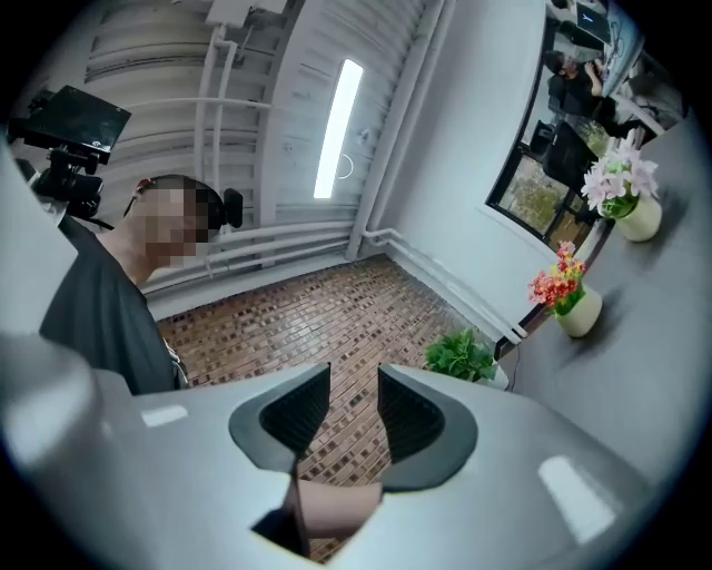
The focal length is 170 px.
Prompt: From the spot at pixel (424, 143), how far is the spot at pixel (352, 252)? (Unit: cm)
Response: 191.5 cm

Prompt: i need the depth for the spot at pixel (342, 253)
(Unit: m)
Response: 2.553 m

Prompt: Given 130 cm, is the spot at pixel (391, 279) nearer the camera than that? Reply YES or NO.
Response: NO

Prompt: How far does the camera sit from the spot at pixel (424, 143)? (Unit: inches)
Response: 73.7 in

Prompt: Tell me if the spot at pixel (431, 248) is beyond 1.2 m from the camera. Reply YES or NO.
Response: YES

